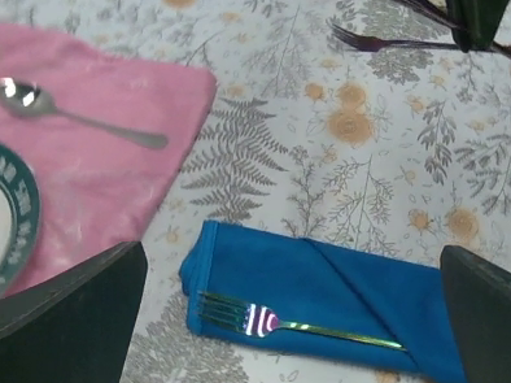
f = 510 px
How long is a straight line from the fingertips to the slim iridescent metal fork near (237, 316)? 236mm
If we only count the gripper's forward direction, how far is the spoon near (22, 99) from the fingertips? 282mm
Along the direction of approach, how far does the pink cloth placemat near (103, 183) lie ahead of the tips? 200mm
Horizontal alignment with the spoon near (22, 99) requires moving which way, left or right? left
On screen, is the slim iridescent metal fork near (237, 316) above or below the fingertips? below
